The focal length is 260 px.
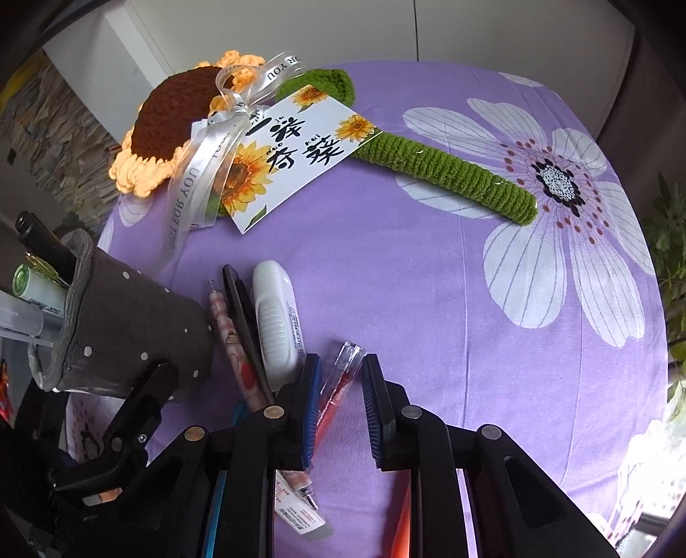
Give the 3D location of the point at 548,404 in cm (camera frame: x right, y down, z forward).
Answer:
(11.4, 6.1, 10.2)

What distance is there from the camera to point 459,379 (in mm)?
119

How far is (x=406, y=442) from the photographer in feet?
0.232

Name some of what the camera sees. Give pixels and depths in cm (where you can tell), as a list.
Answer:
- patterned pen [231, 344]: 13.2 cm
- thin black pen [244, 326]: 13.4 cm
- purple floral tablecloth [428, 301]: 13.6 cm
- white correction-tape dispenser [274, 322]: 12.2 cm
- clear red pen [338, 382]

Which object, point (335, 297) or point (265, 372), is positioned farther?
point (335, 297)

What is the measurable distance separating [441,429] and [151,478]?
0.283ft

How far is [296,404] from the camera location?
0.084m

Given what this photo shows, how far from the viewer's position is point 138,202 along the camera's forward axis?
0.739 ft

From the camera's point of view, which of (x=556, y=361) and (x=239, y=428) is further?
(x=556, y=361)

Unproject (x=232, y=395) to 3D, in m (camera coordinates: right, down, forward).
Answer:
(-0.062, 0.059, 0.135)

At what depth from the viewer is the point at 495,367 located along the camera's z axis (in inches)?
4.61

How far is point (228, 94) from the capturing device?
149 mm

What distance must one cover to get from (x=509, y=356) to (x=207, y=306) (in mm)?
184

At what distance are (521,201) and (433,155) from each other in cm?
6.1

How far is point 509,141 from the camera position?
0.536ft

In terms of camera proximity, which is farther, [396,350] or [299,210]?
[299,210]

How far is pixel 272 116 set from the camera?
6.50 inches

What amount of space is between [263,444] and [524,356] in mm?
132
